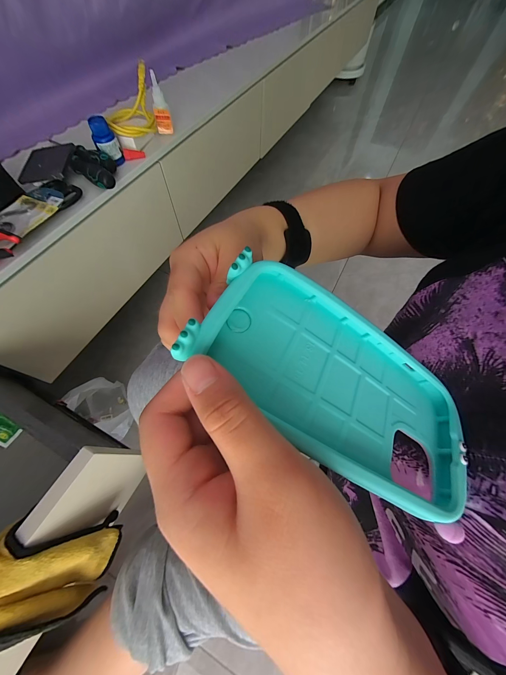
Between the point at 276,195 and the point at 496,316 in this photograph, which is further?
the point at 276,195

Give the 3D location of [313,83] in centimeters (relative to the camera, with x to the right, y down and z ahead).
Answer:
(25.9, -108.0, 102.4)

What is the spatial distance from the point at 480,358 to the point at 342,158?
71.85 inches

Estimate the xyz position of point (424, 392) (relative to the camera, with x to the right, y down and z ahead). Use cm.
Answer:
(11.1, 3.6, 15.6)

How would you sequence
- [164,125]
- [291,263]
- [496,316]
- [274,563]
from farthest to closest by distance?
[164,125], [291,263], [496,316], [274,563]

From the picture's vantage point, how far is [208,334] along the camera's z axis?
10.6 centimetres

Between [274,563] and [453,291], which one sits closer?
[274,563]

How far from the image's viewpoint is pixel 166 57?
2.353 ft

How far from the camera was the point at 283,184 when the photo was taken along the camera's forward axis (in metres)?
1.330

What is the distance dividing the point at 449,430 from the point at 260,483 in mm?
132

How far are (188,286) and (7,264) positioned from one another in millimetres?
414

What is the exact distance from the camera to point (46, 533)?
0.253 metres

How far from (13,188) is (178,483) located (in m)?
0.606

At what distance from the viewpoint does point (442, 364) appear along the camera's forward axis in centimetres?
17.1

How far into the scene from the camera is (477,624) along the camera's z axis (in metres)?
0.124

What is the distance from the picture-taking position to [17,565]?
23.1 cm

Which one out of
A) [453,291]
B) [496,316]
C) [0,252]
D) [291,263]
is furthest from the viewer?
[0,252]

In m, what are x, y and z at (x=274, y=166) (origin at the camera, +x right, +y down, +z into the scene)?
(0.119, -0.931, 1.310)

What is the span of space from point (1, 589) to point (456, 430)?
1.323 ft

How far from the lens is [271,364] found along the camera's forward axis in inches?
4.73

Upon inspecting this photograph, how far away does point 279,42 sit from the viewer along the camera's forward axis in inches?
33.10

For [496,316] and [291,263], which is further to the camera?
[291,263]

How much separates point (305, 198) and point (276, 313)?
0.198 meters
